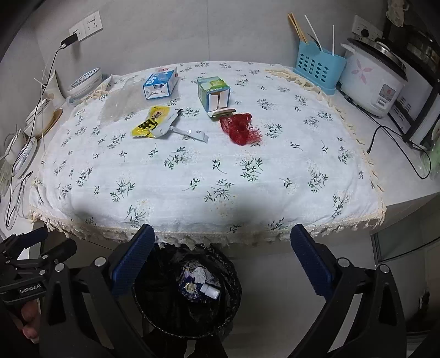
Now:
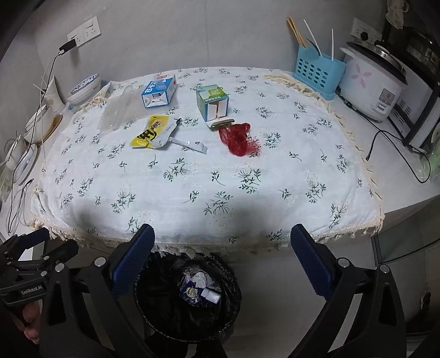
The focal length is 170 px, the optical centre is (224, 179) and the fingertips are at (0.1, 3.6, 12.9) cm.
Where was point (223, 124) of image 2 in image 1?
[224, 114]
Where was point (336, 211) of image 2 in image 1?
[338, 201]
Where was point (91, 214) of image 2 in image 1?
[89, 204]
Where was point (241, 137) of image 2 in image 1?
[242, 126]
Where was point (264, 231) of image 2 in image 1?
[266, 220]
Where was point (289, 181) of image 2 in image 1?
[291, 170]
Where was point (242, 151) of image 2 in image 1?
[243, 139]
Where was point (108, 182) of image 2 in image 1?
[107, 171]
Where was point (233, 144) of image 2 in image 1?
[235, 132]
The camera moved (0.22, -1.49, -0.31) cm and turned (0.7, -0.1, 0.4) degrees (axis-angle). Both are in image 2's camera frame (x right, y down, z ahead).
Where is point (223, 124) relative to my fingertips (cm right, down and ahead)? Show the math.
In image 1: (224, 114)
Lens distortion: small
Corrected for the turn = (224, 114) rotated by (-0.7, 0.1, -0.4) degrees = (224, 116)
Shift in y = 116 - 124 = -8 px, too small to triangulate
Depth ≈ 30.9 cm
Right of the camera ≈ -0.1 cm
Down from the camera ≈ -10.4 cm
Offset = (right, down, depth) - fingertips = (-0.1, -10.4, 30.9) - (0.1, 3.6, 12.9) = (-0.2, -14.0, 18.0) cm
Between the fingers? no
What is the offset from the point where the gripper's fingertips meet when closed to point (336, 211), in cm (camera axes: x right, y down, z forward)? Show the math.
In image 1: (338, 201)
Lens distortion: too large to triangulate
Depth ≈ 22.8 cm
Right of the camera ≈ 18.2 cm
Down from the camera ≈ 5.2 cm
Offset = (right, down, depth) - fingertips = (18.2, 5.2, 22.8) - (0.1, 3.6, 12.9) = (18.1, 1.6, 9.9) cm
Between the fingers? no
